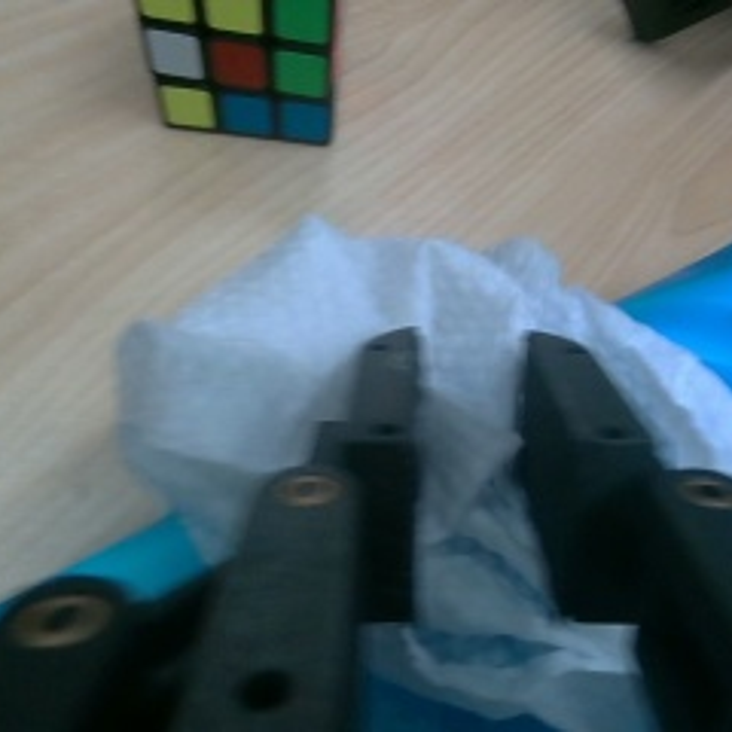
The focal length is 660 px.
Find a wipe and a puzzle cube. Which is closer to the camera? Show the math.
Wipe: at (239, 370), depth: about 10.8 cm
Puzzle cube: at (239, 53), depth: about 19.3 cm
Comparison: 10.8 < 19.3
Closer: wipe
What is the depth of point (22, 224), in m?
0.192
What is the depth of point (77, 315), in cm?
18.2
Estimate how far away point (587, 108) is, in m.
0.256
